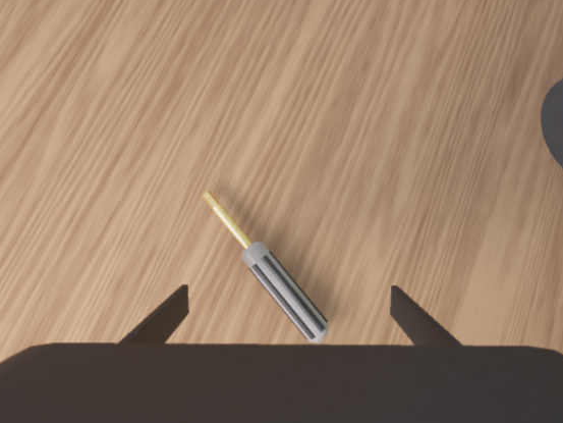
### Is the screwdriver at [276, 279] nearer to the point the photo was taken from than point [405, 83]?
Yep.

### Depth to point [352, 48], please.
From the lens, point [352, 48] is about 0.196 m away.

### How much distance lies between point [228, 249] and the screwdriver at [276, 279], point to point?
A string stretched from point [228, 249] to the screwdriver at [276, 279] would measure 0.037 m.

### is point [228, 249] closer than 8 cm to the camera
Nope.

